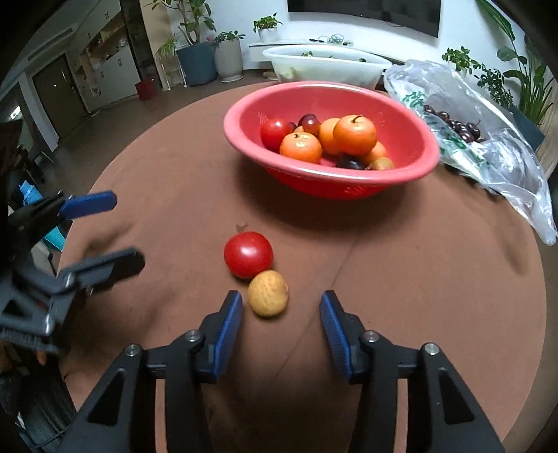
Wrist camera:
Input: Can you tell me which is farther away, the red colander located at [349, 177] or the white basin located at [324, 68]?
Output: the white basin
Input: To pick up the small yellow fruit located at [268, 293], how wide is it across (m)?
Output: about 0.025 m
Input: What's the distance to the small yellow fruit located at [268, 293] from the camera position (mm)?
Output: about 113 mm
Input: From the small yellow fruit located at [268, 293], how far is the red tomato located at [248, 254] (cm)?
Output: about 2.6 cm
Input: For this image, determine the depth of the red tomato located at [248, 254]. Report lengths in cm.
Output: about 12.5 cm
